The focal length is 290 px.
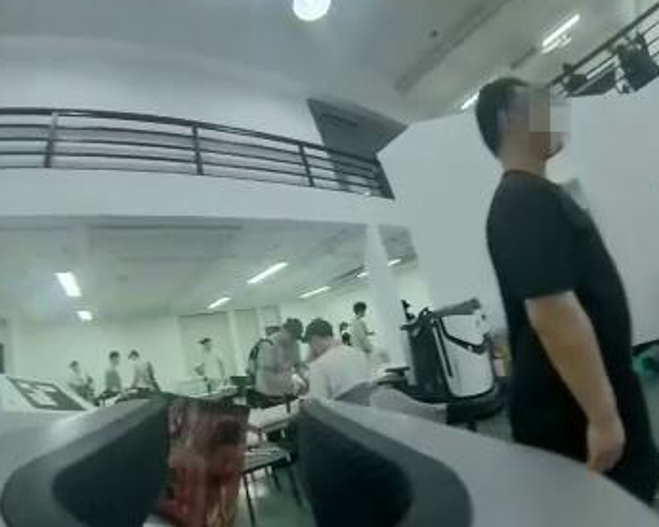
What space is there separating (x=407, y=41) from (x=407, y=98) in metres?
1.914

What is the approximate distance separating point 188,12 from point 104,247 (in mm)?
4017

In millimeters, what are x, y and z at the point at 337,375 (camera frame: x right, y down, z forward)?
(80, 782, 2042)

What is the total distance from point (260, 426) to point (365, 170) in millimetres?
4582

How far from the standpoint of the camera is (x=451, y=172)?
434.6cm

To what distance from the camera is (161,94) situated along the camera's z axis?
327.1 cm

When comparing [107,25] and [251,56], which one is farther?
[251,56]

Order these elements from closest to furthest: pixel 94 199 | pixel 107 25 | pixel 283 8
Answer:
pixel 94 199
pixel 107 25
pixel 283 8

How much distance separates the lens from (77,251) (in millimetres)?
2744

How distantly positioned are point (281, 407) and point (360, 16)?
6593 mm

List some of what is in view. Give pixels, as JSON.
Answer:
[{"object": "packet", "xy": [203, 485]}]

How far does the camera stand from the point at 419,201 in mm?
4830

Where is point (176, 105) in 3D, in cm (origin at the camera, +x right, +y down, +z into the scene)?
(-200.0, -228.2, 336.5)

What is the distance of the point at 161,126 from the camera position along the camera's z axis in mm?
2996

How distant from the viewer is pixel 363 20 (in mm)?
4873

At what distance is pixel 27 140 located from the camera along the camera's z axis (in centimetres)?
174.6

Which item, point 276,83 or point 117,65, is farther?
point 276,83

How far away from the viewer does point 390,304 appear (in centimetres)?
424.5
